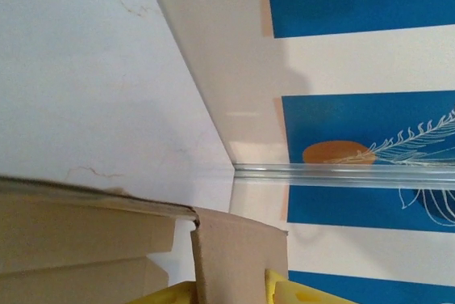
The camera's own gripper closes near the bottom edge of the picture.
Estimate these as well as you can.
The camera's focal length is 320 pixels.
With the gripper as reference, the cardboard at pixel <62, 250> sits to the left.
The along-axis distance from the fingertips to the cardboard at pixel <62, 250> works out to 4.5 inches.
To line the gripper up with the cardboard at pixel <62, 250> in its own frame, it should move 4.9 inches left and 2.9 inches down.
